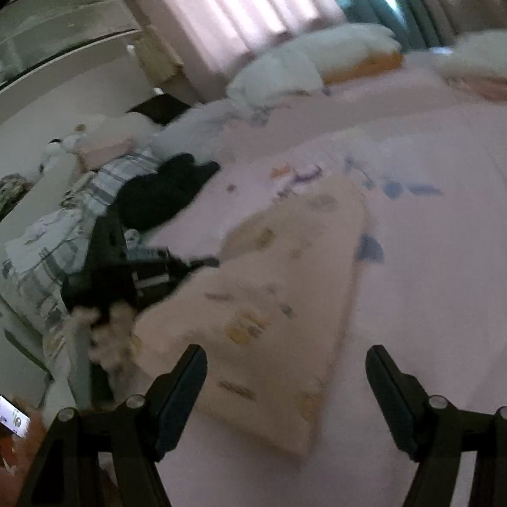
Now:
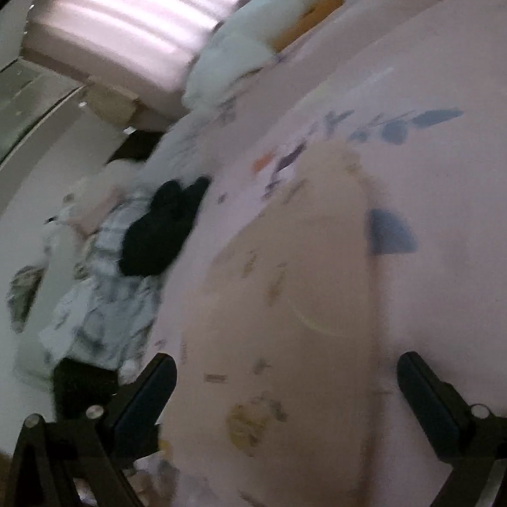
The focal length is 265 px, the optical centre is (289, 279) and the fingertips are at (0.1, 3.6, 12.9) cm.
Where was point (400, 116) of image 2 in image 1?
[401, 180]
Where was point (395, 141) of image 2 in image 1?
[391, 196]
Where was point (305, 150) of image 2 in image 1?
[321, 177]
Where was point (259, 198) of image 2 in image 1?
[270, 200]
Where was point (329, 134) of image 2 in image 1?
[345, 172]
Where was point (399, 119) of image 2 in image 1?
[399, 182]
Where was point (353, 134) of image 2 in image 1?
[362, 180]
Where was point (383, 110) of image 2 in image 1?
[390, 171]
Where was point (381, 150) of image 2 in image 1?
[379, 199]
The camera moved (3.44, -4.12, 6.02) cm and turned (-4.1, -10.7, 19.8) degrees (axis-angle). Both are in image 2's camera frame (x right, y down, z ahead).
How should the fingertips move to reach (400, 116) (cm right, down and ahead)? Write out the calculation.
In image 1: (401, 180)
Lens distortion: too large to triangulate
Depth ≈ 16.5 cm
Right of the camera ≈ 8.8 cm
Down from the camera ≈ -12.8 cm
Offset = (right, down, depth) - fingertips = (8.8, -12.8, 16.5) - (0.1, 3.6, 12.9) = (8.7, -16.4, 3.6) cm
Between the fingers? no
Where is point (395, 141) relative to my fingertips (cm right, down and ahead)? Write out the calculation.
In image 1: (391, 196)
Lens distortion: too large to triangulate
Depth ≈ 15.8 cm
Right of the camera ≈ 7.5 cm
Down from the camera ≈ -9.8 cm
Offset = (right, down, depth) - fingertips = (7.5, -9.8, 15.8) - (0.1, 3.6, 12.9) = (7.4, -13.4, 2.9) cm
Between the fingers? no
